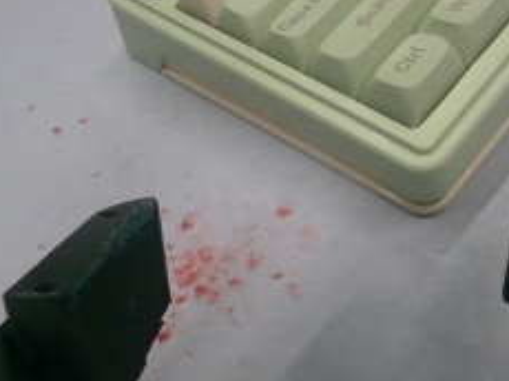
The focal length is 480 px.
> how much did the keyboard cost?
i can't tell its price from a photo.
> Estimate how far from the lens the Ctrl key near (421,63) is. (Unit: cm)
11.8
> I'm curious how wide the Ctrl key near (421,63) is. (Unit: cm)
2.2
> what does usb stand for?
universal serial bus
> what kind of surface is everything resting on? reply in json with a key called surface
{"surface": "flat, whitish surface with red marks"}
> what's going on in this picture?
the corner of a pale green keyboard sits on a whitish surface with scattered red marks, and a dark gripper finger pokes in at the lower left.
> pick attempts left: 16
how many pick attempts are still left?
there are 16 pick attempts left.
